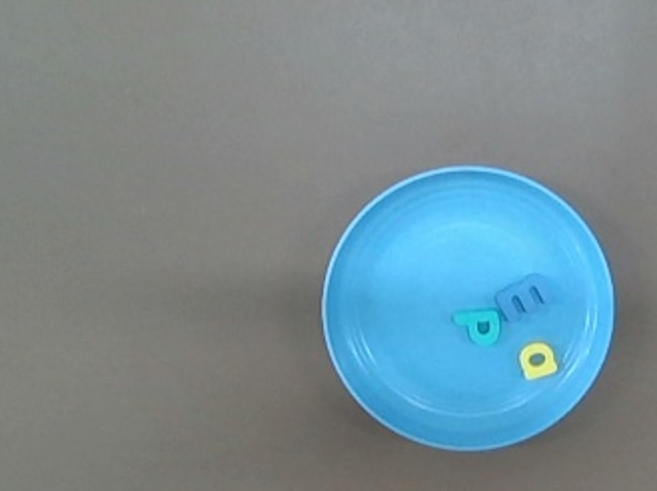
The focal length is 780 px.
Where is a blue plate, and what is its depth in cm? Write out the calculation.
Pixel: (470, 292)
Edges: (322, 309), (614, 309)
Span in pixels = 614 - 322 = 292 px
Physical span ≈ 19.7 cm
Distance = focal length · physical span / span in pixels = 780 · 19.7 / 292 = 52.6 cm
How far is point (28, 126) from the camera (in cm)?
52.7
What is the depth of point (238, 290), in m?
0.548
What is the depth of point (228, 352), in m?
0.558
